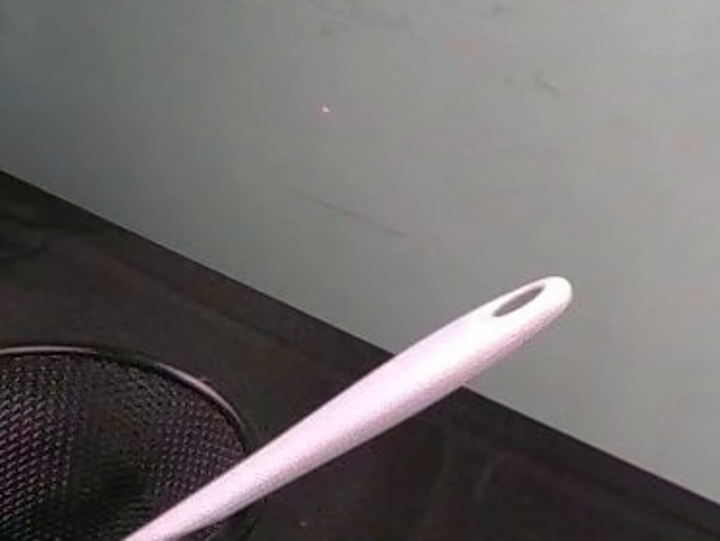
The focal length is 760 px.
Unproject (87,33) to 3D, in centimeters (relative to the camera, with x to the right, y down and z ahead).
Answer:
(-27.8, -24.3, 83.1)

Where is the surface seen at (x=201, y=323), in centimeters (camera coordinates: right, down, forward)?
(-8.4, 2.9, 41.9)

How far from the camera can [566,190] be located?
67.9cm

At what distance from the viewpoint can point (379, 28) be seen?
0.705 m

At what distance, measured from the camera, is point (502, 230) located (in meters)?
0.714

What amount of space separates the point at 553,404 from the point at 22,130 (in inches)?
25.95

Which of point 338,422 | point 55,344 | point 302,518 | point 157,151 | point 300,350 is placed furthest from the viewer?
point 157,151

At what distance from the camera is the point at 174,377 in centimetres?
21.5

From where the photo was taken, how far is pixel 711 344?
666mm

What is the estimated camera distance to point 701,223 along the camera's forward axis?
64.0cm

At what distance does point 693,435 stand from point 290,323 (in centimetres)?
46.5

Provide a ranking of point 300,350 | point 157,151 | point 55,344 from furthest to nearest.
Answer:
1. point 157,151
2. point 300,350
3. point 55,344

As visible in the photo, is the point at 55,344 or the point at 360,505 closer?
the point at 55,344

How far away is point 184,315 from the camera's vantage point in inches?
16.55

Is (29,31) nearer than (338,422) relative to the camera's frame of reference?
No

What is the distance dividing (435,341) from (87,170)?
2.620ft

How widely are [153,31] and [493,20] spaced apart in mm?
348

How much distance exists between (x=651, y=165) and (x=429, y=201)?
0.208m

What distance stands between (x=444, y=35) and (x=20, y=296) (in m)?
0.433

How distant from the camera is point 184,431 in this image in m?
0.218

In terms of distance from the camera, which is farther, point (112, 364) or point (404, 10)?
point (404, 10)

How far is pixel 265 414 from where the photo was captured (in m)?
0.371

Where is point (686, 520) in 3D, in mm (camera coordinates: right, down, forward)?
(170, 130, 373)
